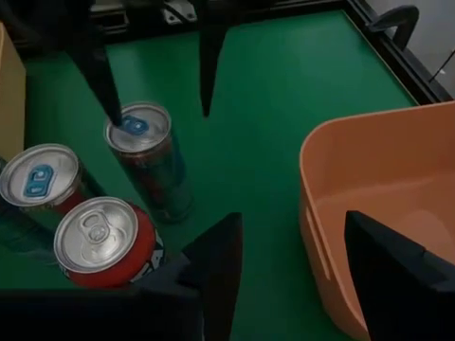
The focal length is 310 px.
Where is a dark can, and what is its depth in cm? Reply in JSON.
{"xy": [47, 183], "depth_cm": 21.3}
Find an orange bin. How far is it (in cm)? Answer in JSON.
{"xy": [443, 169], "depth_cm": 37.0}
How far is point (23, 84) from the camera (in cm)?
41.3
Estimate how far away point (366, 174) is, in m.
0.352
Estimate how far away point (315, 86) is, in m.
0.464
